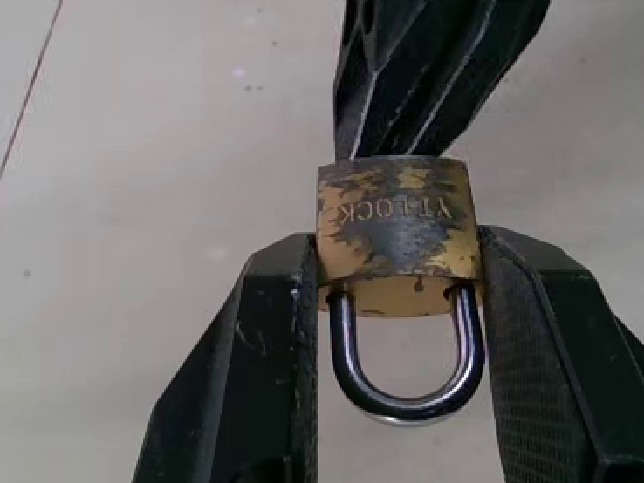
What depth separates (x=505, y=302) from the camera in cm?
8.6

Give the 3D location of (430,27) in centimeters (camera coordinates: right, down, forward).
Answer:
(1.6, -3.2, 10.0)

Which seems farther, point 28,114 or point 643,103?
point 28,114

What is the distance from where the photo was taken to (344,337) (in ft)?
0.307

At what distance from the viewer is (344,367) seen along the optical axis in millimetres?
91

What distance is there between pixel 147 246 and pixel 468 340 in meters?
0.171

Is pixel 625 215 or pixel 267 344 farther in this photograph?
pixel 625 215

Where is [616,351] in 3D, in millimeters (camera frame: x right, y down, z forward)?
(29, 11, 67)

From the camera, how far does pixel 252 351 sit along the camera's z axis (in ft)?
0.228

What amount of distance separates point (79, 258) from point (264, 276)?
0.598 ft

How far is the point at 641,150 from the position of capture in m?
0.218

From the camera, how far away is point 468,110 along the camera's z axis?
107mm

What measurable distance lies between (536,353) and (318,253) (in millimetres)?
35

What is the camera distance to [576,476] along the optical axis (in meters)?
0.062

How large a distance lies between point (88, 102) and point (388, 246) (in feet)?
0.784

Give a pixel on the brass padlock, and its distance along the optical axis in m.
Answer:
[395, 236], 0.094 m

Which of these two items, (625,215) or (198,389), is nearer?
(198,389)

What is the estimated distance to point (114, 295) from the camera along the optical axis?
23.3 cm
